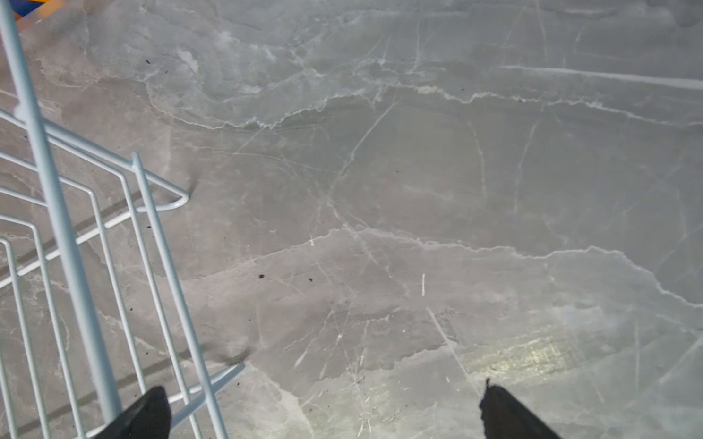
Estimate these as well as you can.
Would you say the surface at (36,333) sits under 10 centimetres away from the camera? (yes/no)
no

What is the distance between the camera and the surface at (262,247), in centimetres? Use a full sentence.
From the lens, the surface at (262,247) is about 20.3 centimetres away.

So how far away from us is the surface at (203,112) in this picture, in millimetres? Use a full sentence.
The depth of the surface at (203,112) is 219 millimetres.

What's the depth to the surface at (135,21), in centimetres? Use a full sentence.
From where the picture was taken, the surface at (135,21) is about 23.5 centimetres away.

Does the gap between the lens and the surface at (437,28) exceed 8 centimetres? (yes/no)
yes

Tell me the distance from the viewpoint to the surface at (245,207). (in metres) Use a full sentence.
The z-distance from the camera to the surface at (245,207) is 0.208 metres.

